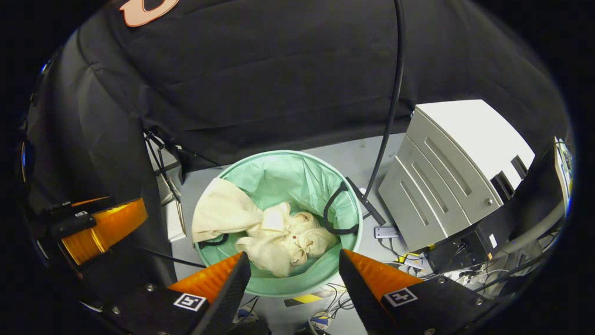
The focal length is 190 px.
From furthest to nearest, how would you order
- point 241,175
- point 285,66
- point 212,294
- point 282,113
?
point 282,113, point 285,66, point 241,175, point 212,294

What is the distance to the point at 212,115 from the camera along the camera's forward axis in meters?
0.825

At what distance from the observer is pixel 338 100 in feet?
3.017

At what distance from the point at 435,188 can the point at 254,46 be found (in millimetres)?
931

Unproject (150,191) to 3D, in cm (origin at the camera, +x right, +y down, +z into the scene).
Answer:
(-77.1, 14.2, 75.8)

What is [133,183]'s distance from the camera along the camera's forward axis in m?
0.631

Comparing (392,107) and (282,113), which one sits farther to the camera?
(282,113)

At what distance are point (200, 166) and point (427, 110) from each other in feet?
3.947

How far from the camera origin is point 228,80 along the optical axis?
71.2cm

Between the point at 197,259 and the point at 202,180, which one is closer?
the point at 197,259

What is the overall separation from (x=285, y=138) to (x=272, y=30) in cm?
66.6

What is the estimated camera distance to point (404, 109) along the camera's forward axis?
107.1 centimetres

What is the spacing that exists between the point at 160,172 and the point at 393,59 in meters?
1.531

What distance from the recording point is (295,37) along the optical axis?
0.615 m

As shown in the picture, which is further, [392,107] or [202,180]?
[202,180]

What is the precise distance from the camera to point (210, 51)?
579 millimetres

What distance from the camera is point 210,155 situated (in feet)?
3.355

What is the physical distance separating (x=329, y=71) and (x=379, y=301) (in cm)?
93.4

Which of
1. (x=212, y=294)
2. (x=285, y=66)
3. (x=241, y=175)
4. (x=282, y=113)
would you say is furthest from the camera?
(x=282, y=113)

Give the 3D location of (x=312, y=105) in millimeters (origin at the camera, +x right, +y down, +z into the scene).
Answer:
(81, -362, 914)

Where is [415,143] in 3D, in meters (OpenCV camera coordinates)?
(0.425, -0.098, 0.569)

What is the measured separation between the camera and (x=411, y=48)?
70.8cm

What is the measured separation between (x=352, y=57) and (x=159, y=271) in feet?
4.949
